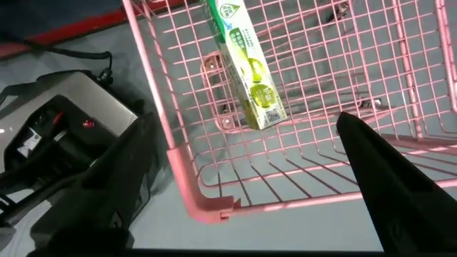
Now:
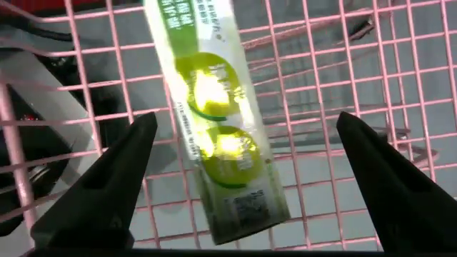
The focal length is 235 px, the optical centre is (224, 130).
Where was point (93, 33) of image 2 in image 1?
[114, 48]
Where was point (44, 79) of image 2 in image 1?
[96, 92]
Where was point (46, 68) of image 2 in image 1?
[96, 83]
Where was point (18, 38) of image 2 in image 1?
[54, 61]
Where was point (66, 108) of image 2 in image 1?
[116, 112]
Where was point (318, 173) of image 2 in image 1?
[313, 136]
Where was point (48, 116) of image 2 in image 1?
[103, 119]
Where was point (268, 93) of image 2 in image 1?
hidden
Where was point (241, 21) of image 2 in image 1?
hidden
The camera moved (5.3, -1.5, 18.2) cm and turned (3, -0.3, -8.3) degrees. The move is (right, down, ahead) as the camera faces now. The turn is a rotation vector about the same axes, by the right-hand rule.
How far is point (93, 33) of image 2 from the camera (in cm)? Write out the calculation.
Same point in image 1: (114, 48)
Lens distortion: small
Without the rotation = (114, 48) rotated by (-3, 0.3, 8.3) degrees = (129, 47)
Parallax in x = 129 − 93 = 36 px
Pixels from centre = 129 − 224 = -95 px
Depth = (focal length × move right − pixels from centre × move ahead) / parallax = (235 × 5.3 − (-95) × 18.2) / 36 = (1245.5 − (-1729)) / 36 = 2974.5 / 36 = 82.6 cm
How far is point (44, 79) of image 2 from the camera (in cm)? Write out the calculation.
Same point in image 1: (96, 92)
Lens distortion: small
Without the rotation = (96, 92) rotated by (-3, 0.3, 8.3) degrees = (105, 87)
Parallax in x = 105 − 44 = 61 px
Pixels from centre = 105 − 224 = -119 px
Depth = (focal length × move right − pixels from centre × move ahead) / parallax = (235 × 5.3 − (-119) × 18.2) / 61 = (1245.5 − (-2165.8)) / 61 = 3411.3 / 61 = 55.9 cm
